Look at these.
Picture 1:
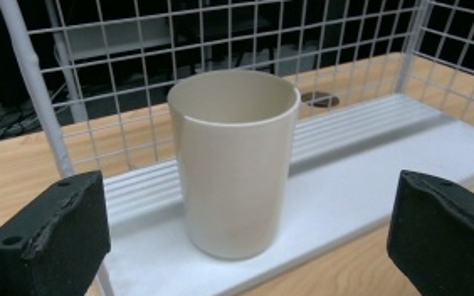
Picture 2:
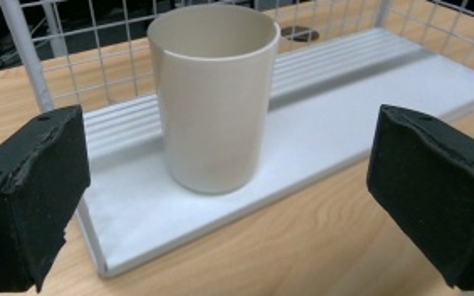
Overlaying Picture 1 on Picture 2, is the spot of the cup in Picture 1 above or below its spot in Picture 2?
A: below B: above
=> A
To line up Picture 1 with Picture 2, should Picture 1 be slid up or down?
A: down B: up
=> B
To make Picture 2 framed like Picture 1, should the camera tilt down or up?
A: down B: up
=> B
